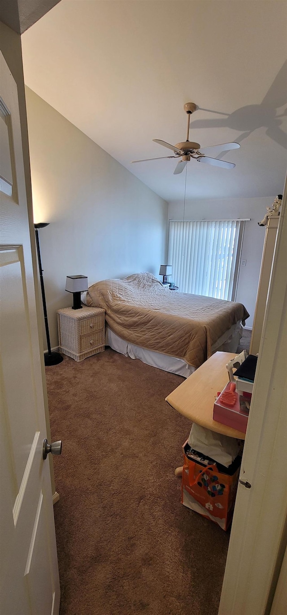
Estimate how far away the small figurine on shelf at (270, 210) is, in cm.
197.0
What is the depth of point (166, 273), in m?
5.12
